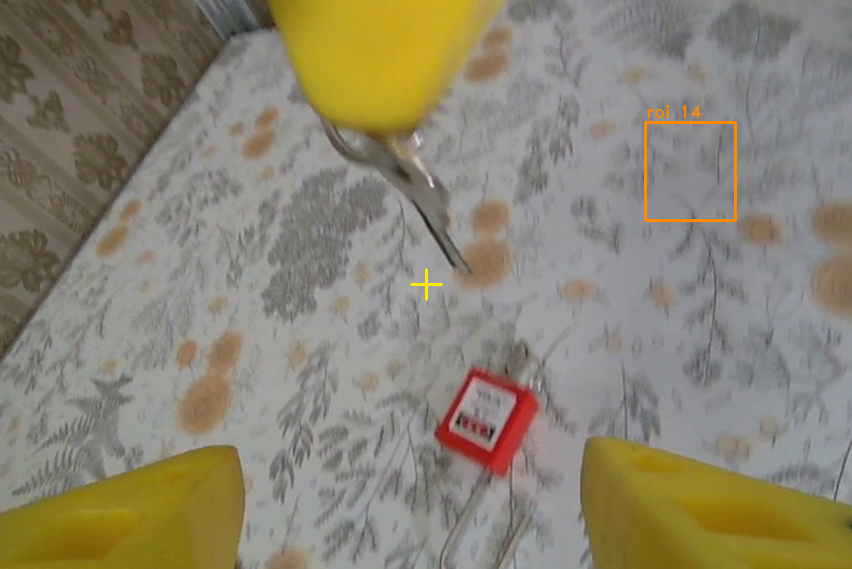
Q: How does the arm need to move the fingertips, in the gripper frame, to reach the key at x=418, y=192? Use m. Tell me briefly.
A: Looks like 0.002 m to the right, 0.043 m up and 0.013 m forward.
